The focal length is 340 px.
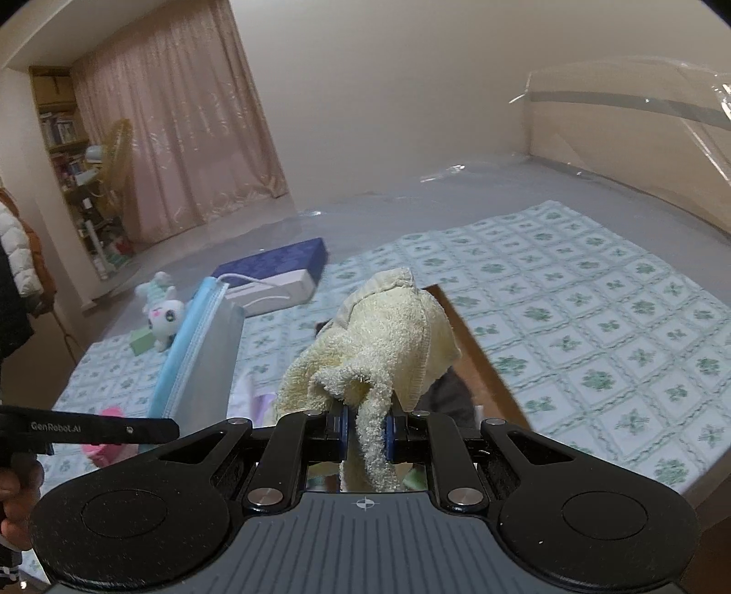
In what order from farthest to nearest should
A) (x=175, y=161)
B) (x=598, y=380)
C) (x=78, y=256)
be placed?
(x=175, y=161)
(x=78, y=256)
(x=598, y=380)

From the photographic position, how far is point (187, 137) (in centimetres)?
183.0

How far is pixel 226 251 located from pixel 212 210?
40.52 inches

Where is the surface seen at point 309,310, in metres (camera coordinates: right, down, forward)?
(-0.119, -0.010, 0.723)

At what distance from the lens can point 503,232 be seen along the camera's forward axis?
2.625 feet

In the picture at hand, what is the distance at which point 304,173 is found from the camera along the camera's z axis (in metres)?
1.424

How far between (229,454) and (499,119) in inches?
69.55

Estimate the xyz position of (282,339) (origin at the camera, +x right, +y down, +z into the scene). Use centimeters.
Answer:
(-16.5, 4.8, 66.7)

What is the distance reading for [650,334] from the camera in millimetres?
406

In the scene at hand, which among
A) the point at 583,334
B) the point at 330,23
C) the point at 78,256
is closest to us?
the point at 583,334

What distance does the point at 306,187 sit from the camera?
1456 mm

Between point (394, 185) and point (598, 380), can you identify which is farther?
point (394, 185)

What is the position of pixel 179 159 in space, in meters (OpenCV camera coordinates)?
(-1.261, -1.057, 1.892)

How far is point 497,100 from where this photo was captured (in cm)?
131.8

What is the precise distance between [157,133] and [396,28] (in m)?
1.694

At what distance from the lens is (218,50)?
1.560m

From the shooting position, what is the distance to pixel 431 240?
0.851 meters

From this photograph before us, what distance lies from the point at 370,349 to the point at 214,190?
2.340 metres

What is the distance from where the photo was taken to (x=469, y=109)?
1.340 m

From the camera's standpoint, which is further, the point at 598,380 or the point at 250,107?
the point at 250,107

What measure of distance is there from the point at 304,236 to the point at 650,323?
3.486ft

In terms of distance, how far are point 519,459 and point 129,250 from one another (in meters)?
2.690

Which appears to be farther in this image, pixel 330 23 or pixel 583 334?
pixel 330 23
